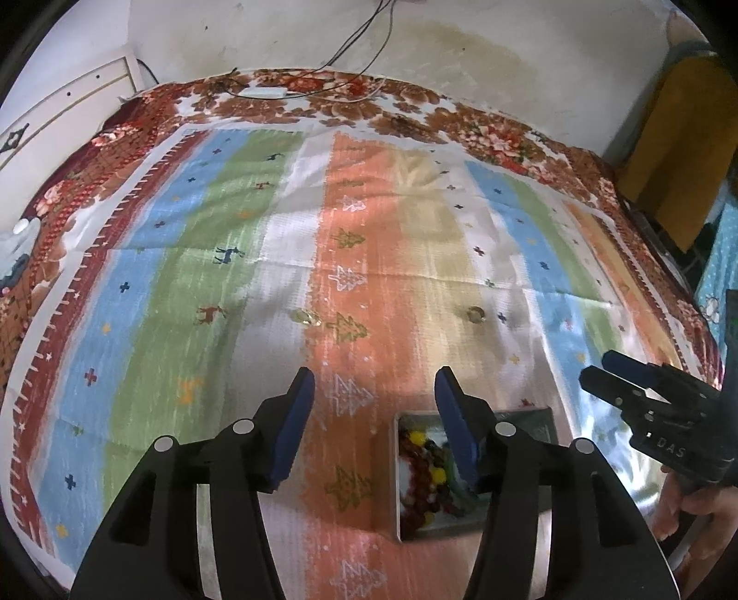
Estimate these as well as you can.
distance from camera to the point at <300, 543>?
Maybe 152 mm.

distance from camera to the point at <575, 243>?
Maybe 528 mm.

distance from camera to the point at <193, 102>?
Maybe 546 mm.

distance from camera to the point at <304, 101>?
Maybe 625 mm.

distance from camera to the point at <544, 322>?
Maybe 348 mm.

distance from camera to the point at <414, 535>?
Maybe 171 mm.

